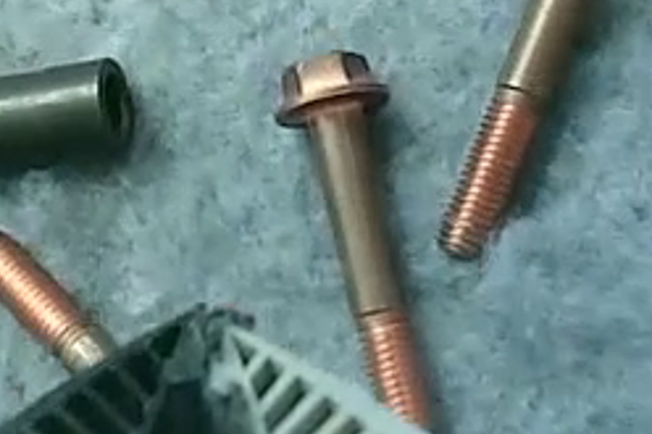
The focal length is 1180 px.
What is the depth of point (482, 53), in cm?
21.2
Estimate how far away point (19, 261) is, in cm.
22.0
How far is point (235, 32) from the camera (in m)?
0.225
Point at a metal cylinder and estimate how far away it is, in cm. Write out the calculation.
Location: (67, 114)
Edge pixels: (25, 74), (40, 167)
Span in the image = √((40 − 25)² + (167 − 74)²) = 94 px
Physical span ≈ 1.7 cm
Depth = focal length × physical span / span in the image = 1180 × 1.7 / 94 = 21.3 cm
